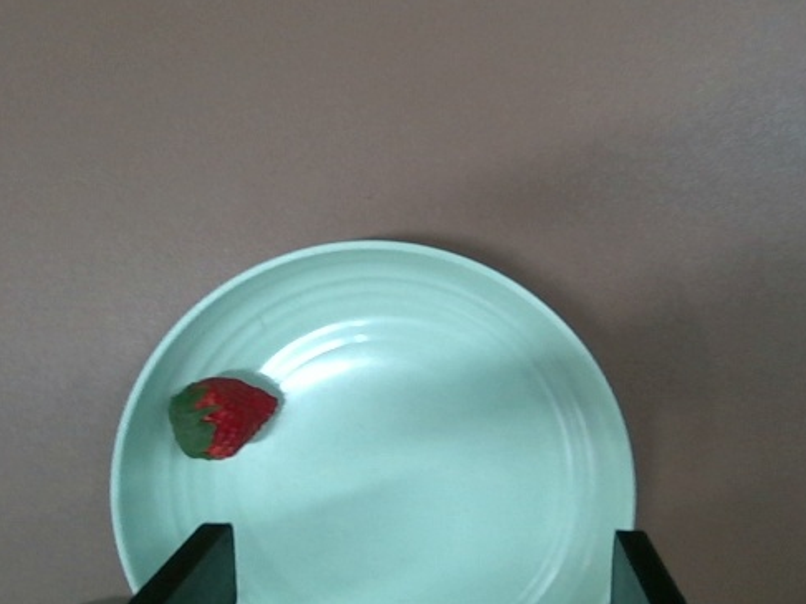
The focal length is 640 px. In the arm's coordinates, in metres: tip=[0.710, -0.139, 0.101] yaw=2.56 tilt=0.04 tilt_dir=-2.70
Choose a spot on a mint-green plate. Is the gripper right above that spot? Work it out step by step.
Mint-green plate: pixel (427, 416)
Where the gripper would land: (435, 461)
Error right in the picture: about -0.002 m
Error up in the picture: about 0.020 m
Picture right, in the arm's axes = (cos(yaw), sin(yaw)) = (cos(2.56), sin(2.56)) = (-0.836, 0.549)
Picture up, in the arm's axes = (-sin(yaw), cos(yaw)) = (-0.549, -0.836)
Move = error right * picture right + error up * picture up = -0.002 * (-0.836, 0.549) + 0.020 * (-0.549, -0.836) = (-0.009, -0.018) m
New position = tip + move = (0.710, -0.139) + (-0.009, -0.018) = (0.701, -0.157) m
Length of the move = sqrt((-0.009)^2 + (-0.018)^2) = 0.02012 m
Lined up (within 0.02 m)? 0.02012 >= 0.02, so no
